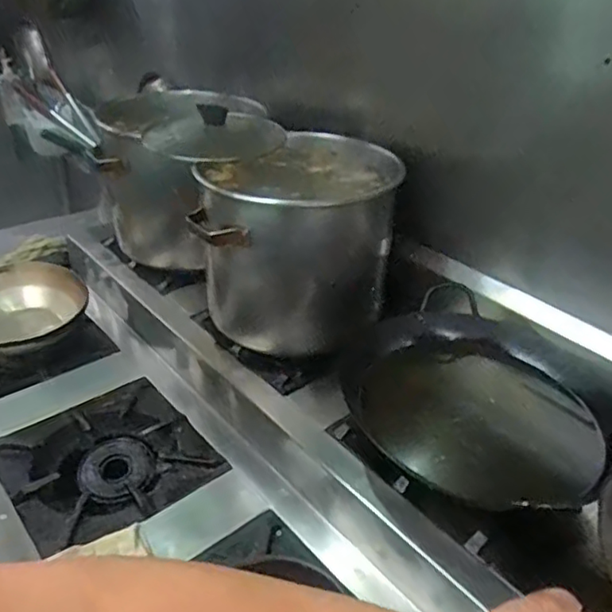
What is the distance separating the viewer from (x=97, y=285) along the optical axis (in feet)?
5.259

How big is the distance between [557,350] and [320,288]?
0.454m

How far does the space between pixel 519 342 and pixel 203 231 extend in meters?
0.610

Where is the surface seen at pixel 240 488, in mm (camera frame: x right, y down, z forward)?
(-114, 316, 1036)

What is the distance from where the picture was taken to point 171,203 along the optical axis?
5.042ft

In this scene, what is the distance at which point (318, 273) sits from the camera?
3.834 feet

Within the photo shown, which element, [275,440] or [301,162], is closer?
[275,440]

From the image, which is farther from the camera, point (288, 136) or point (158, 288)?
point (158, 288)

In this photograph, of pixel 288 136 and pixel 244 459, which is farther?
pixel 288 136

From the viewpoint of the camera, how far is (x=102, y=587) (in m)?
0.301

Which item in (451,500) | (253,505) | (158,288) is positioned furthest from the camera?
(158,288)

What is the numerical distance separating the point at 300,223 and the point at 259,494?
47.8cm

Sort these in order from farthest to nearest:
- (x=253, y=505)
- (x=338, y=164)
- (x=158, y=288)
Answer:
1. (x=158, y=288)
2. (x=338, y=164)
3. (x=253, y=505)

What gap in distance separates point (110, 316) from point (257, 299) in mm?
596

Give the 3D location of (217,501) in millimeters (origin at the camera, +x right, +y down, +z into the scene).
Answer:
(-151, 332, 1019)

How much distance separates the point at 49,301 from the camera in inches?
59.31

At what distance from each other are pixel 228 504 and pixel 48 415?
17.96 inches

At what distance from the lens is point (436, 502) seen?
875 mm

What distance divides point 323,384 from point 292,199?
0.340 meters

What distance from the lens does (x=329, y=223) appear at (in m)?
1.068

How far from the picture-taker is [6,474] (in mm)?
1100

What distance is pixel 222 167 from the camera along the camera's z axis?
3.801 feet

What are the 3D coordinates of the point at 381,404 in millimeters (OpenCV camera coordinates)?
(147, 193, 1174)
